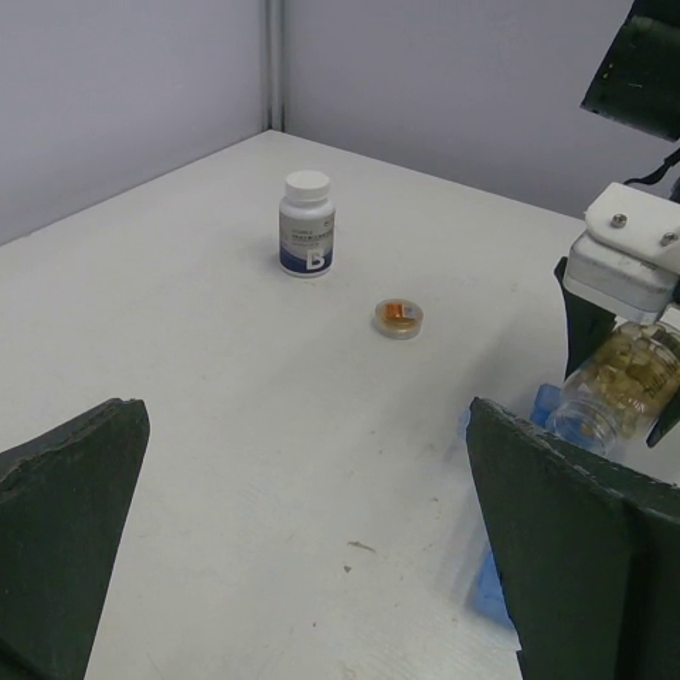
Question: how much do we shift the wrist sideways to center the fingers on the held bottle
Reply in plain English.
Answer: With respect to the gripper tips, the lateral displacement of the held bottle is 187 millimetres right.

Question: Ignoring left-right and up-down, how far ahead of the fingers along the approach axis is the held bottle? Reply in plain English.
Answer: The approach depth from the fingertips to the held bottle is about 111 millimetres.

